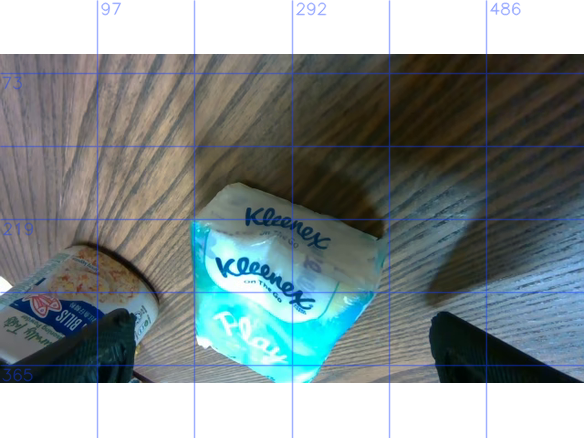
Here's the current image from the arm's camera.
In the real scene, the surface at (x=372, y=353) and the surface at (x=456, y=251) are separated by 7.2 cm, point to point.
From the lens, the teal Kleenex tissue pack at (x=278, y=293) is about 8.1 cm away.
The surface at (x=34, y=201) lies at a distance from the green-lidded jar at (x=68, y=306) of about 6.2 cm.
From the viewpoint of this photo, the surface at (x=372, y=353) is 13.3 cm away.
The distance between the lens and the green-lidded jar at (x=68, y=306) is 13.5 cm.
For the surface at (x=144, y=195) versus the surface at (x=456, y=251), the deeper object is the surface at (x=144, y=195).
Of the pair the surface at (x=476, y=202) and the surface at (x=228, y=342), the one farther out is the surface at (x=228, y=342).
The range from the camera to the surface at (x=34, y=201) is 15.4 cm.
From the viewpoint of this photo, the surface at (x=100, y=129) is 10.3 cm away.
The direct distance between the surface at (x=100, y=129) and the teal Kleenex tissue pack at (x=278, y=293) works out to 8.5 cm.
